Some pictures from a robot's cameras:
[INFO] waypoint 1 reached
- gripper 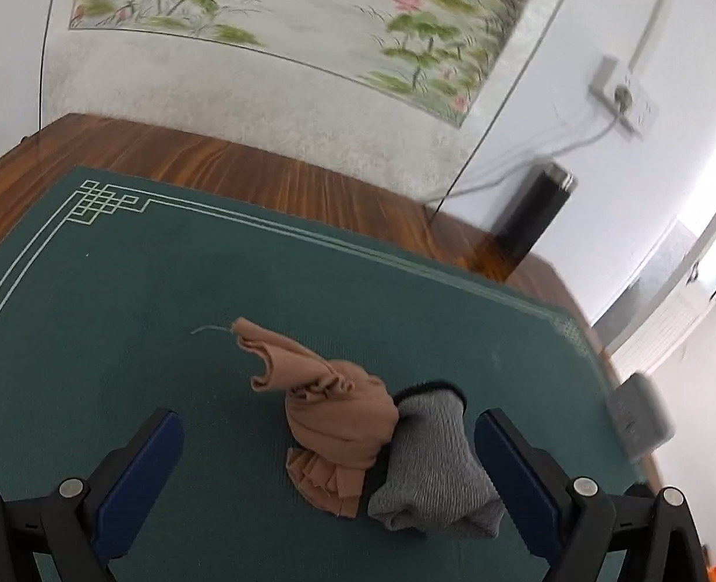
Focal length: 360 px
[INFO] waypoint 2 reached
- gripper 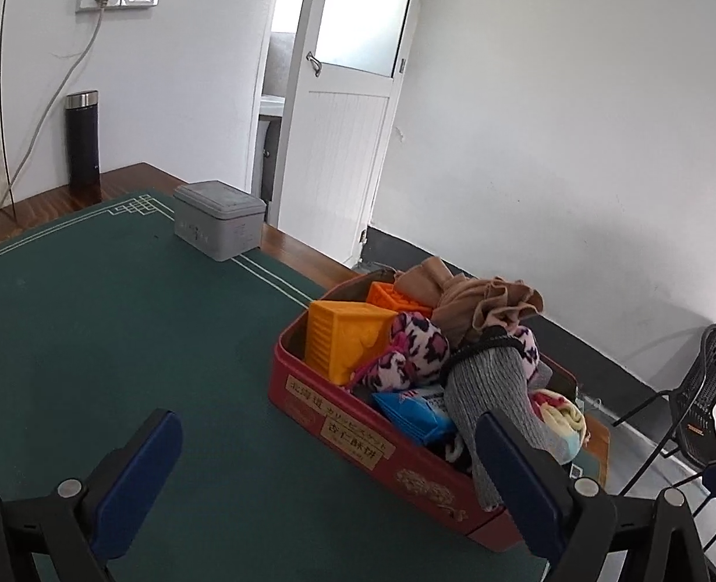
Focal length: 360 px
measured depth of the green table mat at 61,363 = 24 cm
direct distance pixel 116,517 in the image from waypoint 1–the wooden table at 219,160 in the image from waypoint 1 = 45 cm
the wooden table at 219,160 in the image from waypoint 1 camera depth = 43 cm
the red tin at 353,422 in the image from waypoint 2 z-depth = 23 cm
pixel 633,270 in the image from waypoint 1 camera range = 78 cm
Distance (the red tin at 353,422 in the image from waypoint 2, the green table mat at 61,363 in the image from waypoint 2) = 27 cm
